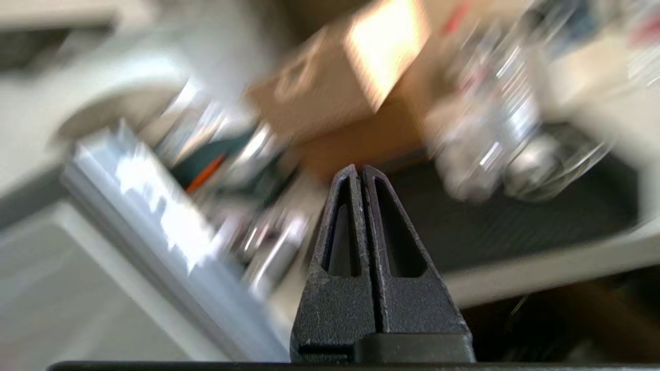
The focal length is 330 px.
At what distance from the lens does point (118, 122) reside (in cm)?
121.7

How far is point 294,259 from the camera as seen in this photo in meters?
0.613

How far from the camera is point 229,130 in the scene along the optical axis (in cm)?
146.2
